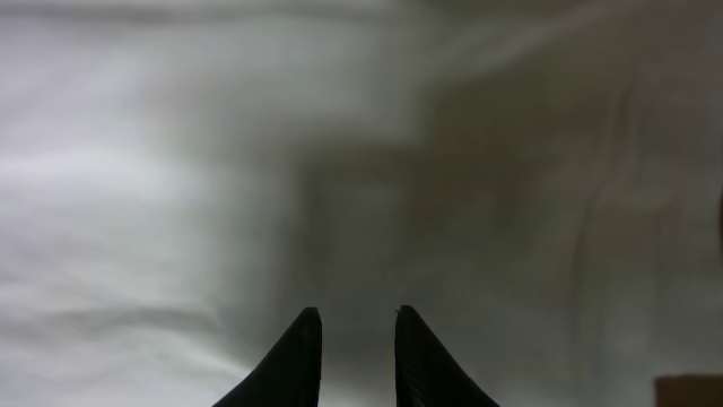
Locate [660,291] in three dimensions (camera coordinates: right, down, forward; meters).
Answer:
(0.093, 0.027, 0.111)

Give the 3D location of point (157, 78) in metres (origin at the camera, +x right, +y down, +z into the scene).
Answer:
(-0.058, -0.035, 0.105)

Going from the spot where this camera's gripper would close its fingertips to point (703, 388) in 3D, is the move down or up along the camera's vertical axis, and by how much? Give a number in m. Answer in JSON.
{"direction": "down", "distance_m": 0.023}

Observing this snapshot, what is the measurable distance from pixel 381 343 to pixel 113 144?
0.322ft

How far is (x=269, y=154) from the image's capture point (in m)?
0.106

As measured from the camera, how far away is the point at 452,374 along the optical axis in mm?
62

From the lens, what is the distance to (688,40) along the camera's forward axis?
0.349ft

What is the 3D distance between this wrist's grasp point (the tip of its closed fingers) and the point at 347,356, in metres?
0.020

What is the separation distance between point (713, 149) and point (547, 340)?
7.5 cm

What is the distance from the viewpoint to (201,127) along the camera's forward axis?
4.16 inches

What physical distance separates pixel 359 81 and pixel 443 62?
0.082 feet

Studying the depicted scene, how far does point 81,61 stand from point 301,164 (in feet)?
0.227

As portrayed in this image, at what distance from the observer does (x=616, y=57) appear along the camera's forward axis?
0.106 m

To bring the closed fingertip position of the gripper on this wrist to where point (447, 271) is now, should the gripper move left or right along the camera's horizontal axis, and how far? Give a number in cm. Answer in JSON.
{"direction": "right", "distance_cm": 2.7}

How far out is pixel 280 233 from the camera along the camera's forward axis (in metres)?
0.108

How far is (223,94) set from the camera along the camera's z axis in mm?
105

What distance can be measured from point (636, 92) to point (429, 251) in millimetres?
77

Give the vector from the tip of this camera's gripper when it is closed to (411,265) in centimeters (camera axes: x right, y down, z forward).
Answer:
(1.6, -1.6, 1.4)

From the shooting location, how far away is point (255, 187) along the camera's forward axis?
107mm

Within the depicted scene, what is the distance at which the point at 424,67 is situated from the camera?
10.6cm

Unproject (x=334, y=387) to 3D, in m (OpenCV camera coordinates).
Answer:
(-0.007, 0.056, 0.111)
